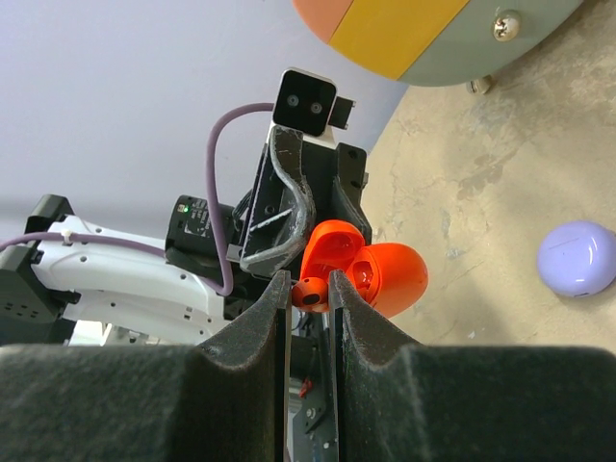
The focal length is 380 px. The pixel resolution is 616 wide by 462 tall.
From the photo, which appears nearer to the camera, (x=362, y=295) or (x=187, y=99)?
(x=362, y=295)

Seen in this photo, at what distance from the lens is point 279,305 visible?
0.102 m

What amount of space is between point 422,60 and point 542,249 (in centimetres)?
21.2

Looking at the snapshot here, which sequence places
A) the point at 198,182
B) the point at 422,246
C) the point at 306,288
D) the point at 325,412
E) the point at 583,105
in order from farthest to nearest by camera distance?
1. the point at 198,182
2. the point at 325,412
3. the point at 422,246
4. the point at 583,105
5. the point at 306,288

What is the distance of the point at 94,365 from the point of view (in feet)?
0.110

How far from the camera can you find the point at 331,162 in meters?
0.255

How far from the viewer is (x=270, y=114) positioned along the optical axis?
2.109ft

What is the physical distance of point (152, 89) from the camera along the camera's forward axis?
617 mm

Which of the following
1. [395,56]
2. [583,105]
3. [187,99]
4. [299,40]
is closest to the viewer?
[583,105]

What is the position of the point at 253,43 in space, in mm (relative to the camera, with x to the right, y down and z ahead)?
(-94, -298, 582)

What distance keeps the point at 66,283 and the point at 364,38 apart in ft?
1.226

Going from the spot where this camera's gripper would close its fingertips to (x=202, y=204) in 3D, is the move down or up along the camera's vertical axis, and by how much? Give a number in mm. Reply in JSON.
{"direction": "up", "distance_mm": 42}

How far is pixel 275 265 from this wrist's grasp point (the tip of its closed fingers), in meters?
0.065

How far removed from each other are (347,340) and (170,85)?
0.645 meters

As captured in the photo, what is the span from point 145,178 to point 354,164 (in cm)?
57.1

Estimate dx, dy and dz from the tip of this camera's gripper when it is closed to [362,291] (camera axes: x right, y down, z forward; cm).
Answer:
(2.1, 0.8, 1.1)

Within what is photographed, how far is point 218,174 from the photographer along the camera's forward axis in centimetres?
70.8

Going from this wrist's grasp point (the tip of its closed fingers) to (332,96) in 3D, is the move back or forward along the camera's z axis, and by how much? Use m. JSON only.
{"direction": "forward", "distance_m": 0.132}

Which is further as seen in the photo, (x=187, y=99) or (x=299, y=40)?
(x=187, y=99)

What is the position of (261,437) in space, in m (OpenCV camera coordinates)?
(-0.009, 0.036, 0.067)

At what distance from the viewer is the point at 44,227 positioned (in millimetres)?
371

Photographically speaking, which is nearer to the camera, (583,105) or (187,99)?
(583,105)

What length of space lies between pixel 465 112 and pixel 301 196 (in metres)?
0.308

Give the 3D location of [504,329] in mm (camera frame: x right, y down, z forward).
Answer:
(146, 72, 287)

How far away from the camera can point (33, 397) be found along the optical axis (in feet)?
0.105

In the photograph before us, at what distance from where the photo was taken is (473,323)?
0.319 meters

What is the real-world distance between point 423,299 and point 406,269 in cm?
24.8
